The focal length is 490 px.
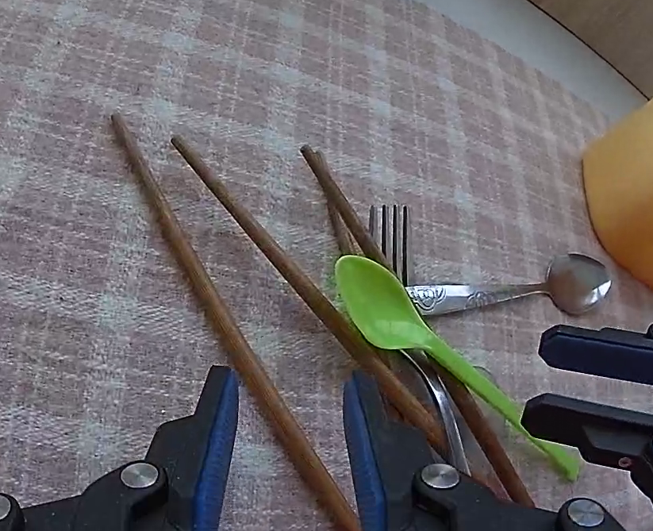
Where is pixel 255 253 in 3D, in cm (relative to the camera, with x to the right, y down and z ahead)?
(-2.5, -0.4, 16.8)

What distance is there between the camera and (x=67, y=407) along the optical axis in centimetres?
12.2

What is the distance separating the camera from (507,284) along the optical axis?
0.748ft

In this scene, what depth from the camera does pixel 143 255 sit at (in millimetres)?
149

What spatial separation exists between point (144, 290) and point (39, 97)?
8.3 centimetres

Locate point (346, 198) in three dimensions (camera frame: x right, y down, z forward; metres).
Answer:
(0.008, -0.027, 0.196)

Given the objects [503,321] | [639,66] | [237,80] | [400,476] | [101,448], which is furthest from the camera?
[639,66]

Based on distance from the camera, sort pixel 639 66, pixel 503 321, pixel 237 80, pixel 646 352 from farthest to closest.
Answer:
1. pixel 639 66
2. pixel 503 321
3. pixel 237 80
4. pixel 646 352

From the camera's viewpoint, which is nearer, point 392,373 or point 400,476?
point 400,476

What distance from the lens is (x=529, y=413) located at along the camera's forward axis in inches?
5.69

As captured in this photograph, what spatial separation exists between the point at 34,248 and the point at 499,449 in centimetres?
18.5

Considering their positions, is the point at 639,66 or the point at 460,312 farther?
the point at 639,66

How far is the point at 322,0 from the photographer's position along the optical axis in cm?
23.8

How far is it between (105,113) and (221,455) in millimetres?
129

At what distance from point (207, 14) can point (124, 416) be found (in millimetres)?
171

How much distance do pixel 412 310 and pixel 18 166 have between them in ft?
0.47

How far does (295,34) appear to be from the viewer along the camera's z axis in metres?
0.22

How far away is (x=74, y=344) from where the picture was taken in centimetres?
12.9

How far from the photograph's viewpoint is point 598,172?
29.2 centimetres

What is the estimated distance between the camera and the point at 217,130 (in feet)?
0.58

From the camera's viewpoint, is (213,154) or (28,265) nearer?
(28,265)

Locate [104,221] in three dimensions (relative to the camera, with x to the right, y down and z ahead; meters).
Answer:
(-0.071, -0.014, 0.145)

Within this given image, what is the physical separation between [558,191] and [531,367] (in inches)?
4.92
